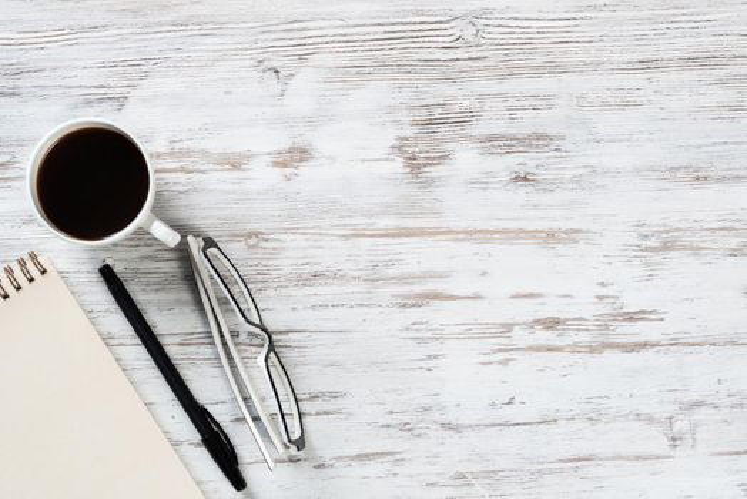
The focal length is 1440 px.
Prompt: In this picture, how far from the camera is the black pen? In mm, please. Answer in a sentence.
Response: Relative to the camera, the black pen sits at a depth of 868 millimeters.

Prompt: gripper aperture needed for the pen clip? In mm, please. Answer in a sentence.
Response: The pen clip has a width of 4 millimeters.

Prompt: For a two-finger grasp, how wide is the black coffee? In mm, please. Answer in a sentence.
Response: The real-world width of the black coffee is close to 65 millimeters.

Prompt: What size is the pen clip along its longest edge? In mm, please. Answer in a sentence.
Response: The span of the pen clip along its longest direction is 41 millimeters.

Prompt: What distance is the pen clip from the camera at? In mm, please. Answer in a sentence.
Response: The pen clip sits 877 millimeters from the camera.

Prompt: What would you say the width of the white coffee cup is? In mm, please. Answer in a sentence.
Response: The estimated width of the white coffee cup is 69 millimeters.

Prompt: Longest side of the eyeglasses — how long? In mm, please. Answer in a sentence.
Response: The overall length of the eyeglasses works out to 144 millimeters.

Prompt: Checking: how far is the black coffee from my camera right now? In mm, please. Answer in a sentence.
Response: The black coffee appears at a camera distance of 827 millimeters.

